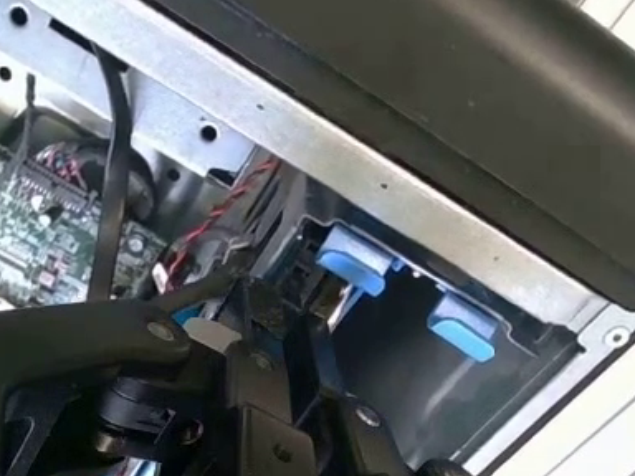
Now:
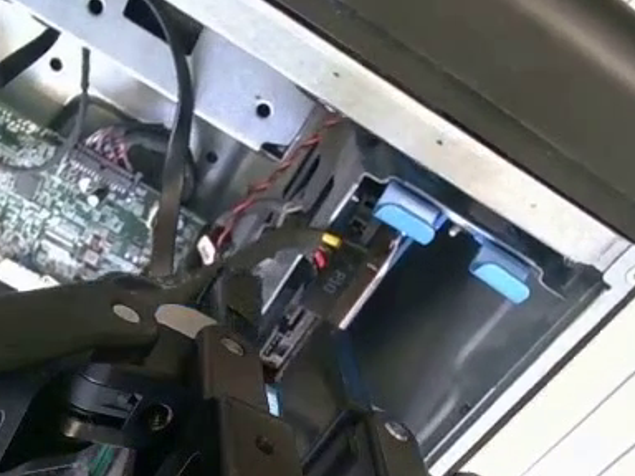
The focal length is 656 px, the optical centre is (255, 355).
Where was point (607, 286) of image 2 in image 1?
[583, 349]
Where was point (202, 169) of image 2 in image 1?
[163, 188]
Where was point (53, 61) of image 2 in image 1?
[2, 70]
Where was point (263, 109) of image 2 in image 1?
[209, 132]
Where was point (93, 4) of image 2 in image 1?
[16, 13]
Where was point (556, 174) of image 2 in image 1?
[522, 224]
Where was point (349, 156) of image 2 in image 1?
[298, 190]
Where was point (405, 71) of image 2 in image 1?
[342, 104]
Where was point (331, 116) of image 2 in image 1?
hidden
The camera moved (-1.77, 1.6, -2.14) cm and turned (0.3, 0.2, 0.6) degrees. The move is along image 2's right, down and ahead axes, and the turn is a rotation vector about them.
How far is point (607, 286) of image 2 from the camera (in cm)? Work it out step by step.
Same point in image 1: (583, 349)
Lens distortion: small
Without the rotation = (583, 349) rotated by (-0.3, -0.2, -0.6) degrees = (580, 349)
Parallax in y = 349 - 286 = 63 px
Pixels from centre = 349 - 355 = -6 px
Depth = (focal length * move down - pixels from centre * move ahead) / parallax = (656 * 1.6 - (-6) * (-2.14)) / 63 = (1049.6 - 12.84) / 63 = 1036.76 / 63 = 16.5 cm
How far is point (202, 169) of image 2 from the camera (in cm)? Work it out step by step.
Same point in image 1: (163, 188)
Lens distortion: small
Without the rotation = (163, 188) rotated by (-0.3, -0.2, -0.6) degrees = (159, 193)
Parallax in x = 159 - 202 = -43 px
Pixels from centre = 159 - 255 = -96 px
Depth = (focal length * move right - pixels from centre * move ahead) / parallax = (656 * (-1.77) - (-96) * (-2.14)) / (-43) = (-1161.12 - 205.44) / (-43) = -1366.56 / (-43) = 31.8 cm
